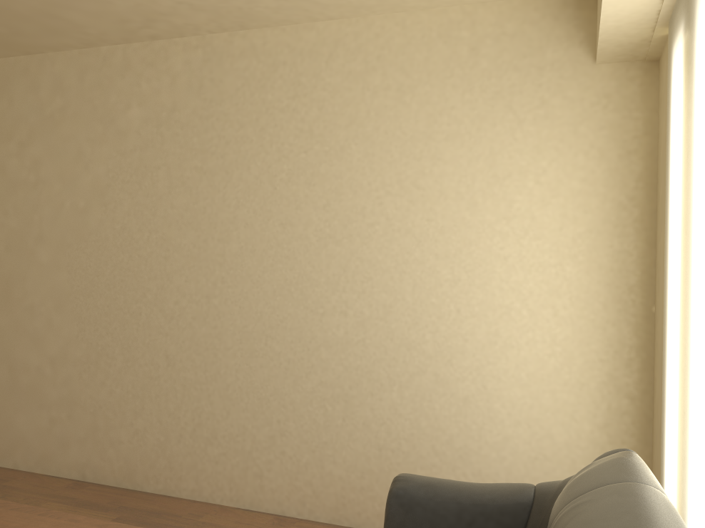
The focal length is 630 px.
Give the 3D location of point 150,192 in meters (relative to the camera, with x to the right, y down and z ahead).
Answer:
(-1.35, -0.48, 4.21)

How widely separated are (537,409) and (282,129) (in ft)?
7.25

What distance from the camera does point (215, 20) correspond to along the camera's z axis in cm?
390

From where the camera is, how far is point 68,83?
449 cm

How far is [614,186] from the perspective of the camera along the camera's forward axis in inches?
129

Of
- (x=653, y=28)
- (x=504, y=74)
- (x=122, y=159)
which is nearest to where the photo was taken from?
(x=653, y=28)

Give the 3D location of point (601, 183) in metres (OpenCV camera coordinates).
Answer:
(1.29, -0.42, 3.29)

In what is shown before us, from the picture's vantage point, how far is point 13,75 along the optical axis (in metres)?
4.67

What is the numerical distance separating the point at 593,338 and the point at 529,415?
52 cm

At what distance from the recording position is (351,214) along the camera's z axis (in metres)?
3.74

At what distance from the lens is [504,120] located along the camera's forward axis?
347 cm

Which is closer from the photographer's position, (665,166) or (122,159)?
(665,166)

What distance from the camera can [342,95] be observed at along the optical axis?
380 cm

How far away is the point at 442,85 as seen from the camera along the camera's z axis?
142 inches

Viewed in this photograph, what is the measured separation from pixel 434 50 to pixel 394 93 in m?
0.33

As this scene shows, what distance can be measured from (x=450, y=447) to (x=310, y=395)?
87cm

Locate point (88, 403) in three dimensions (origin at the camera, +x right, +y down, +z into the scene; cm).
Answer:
(-180, 95, 430)

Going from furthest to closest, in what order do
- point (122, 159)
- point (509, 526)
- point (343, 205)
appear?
point (122, 159) → point (343, 205) → point (509, 526)

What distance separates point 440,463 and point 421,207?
1.43m

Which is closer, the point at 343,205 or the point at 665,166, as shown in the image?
the point at 665,166

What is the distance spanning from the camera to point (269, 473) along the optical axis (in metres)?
3.83

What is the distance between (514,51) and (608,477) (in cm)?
249

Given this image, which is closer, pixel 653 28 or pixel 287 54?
pixel 653 28
